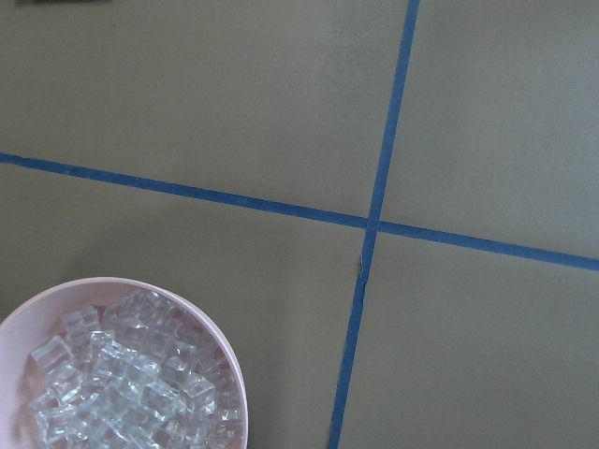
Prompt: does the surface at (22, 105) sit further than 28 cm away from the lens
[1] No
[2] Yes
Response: 2

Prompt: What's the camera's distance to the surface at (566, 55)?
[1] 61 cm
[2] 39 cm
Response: 2

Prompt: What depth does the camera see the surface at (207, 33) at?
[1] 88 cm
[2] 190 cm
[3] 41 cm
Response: 3

